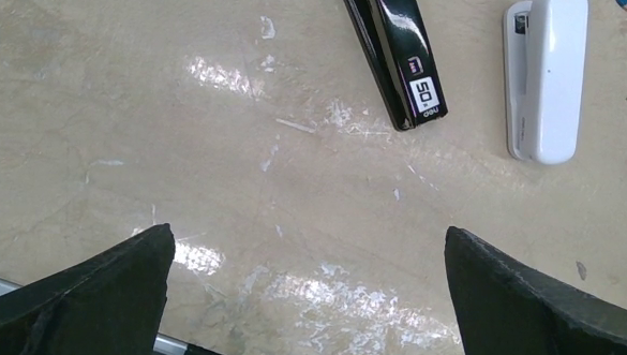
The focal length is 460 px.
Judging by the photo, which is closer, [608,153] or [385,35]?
[385,35]

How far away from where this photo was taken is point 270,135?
30.3cm

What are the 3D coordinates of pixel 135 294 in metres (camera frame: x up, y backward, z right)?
(-0.029, -0.119, -0.045)

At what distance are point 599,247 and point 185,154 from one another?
0.972ft

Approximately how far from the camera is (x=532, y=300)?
85 millimetres

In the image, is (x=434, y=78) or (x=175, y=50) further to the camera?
(x=175, y=50)

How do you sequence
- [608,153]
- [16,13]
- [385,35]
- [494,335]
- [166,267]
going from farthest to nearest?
1. [608,153]
2. [16,13]
3. [385,35]
4. [166,267]
5. [494,335]

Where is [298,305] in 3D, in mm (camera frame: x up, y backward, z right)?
(-86, -315, -10)

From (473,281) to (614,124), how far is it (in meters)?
0.268

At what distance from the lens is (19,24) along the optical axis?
0.945 feet

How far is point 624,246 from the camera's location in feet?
1.059

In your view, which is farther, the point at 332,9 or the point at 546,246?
the point at 546,246

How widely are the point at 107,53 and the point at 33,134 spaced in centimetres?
6.9

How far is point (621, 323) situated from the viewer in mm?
73

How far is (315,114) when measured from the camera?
0.303 m

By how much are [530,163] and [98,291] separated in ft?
0.957

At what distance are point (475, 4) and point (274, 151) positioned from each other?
0.167 metres

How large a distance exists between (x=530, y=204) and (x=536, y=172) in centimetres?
2.3

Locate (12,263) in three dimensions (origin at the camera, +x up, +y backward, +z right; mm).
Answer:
(-54, -302, -192)

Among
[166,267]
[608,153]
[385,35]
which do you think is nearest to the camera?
[166,267]

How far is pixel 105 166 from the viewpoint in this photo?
29.9 cm

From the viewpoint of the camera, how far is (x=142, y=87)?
0.296 meters

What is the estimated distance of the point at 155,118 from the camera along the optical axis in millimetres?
298
